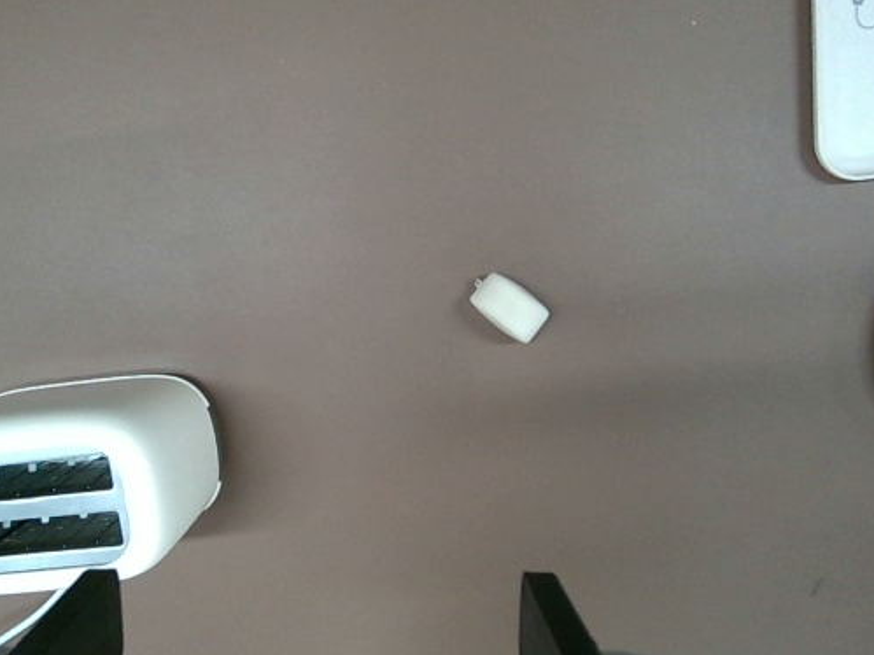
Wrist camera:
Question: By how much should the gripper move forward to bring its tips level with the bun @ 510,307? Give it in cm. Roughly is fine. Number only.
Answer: 40

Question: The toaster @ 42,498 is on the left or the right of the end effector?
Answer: left

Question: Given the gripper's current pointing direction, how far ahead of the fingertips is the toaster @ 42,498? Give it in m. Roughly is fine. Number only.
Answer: 0.30

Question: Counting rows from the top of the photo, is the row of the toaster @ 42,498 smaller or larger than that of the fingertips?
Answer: smaller

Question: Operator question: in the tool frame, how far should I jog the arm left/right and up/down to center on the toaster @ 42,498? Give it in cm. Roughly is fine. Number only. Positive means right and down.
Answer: -21, 6

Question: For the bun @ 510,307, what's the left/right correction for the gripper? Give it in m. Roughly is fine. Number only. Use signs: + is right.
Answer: 0.13

